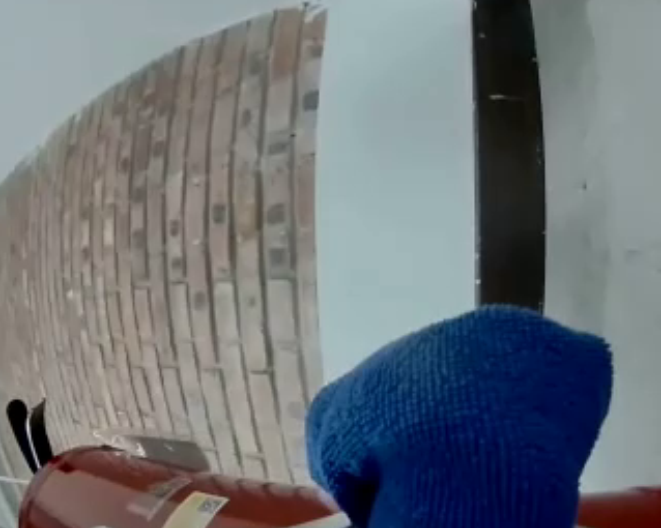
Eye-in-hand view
Q: please estimate depth for the cloth at (x=467, y=460)
Use centimeters.
A: 4.8 cm
Q: Find the difference in distance from the camera, the point at (x=519, y=241) versus the point at (x=423, y=425). Use centimeters.
A: 29.8 cm
Q: What's the as-the-crow-flies distance from the point at (x=187, y=170) to the point at (x=519, y=241)? Use centimeters.
A: 60.5 cm
Q: distance camera the point at (x=187, y=170)
Use centimeters.
A: 64.3 cm
Q: does the point at (x=465, y=417) exceed 7.6 cm in distance from the camera
(yes/no)
A: no
Q: How far off is the point at (x=407, y=251) from whoever took this picture? Use centimeters.
A: 42.2 cm
Q: Let me know the depth of the point at (x=579, y=79). Use centimeters.
A: 23.2 cm
Q: Is the point at (x=572, y=228) less than 18 cm out from the lens? (yes/no)
A: no
